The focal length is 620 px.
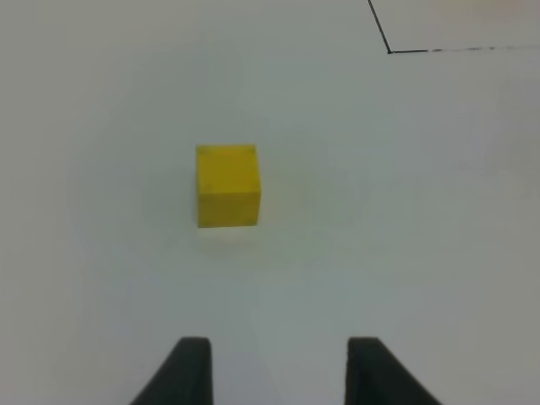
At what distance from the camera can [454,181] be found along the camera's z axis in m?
0.443

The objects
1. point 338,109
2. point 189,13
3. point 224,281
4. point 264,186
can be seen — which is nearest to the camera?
point 224,281

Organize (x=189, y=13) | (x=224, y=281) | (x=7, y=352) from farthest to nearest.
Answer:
(x=189, y=13) > (x=224, y=281) > (x=7, y=352)

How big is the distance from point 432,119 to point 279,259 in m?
0.179

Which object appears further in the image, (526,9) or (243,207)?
(526,9)

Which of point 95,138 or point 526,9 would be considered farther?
point 526,9

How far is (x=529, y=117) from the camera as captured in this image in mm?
487

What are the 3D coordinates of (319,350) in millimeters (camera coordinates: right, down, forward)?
(28, 84, 353)

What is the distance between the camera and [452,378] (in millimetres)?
350

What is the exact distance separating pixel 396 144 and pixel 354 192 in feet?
0.195

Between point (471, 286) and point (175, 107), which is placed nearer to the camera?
point (471, 286)

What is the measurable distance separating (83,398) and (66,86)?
0.248m

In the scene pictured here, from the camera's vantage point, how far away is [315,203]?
1.382 feet

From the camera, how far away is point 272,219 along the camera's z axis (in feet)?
1.344

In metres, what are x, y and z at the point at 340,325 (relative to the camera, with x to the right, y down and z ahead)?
(0.041, 0.073, 0.365)

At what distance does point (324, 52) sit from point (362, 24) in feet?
0.174

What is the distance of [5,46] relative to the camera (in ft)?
1.623

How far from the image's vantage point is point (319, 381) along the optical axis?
1.120 ft

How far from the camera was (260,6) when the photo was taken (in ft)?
1.802

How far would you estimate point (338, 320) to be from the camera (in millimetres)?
366

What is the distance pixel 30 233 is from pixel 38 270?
0.029 m

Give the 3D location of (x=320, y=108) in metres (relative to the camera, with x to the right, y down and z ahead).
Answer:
(0.039, -0.072, 0.478)

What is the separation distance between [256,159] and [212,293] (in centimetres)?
8.6
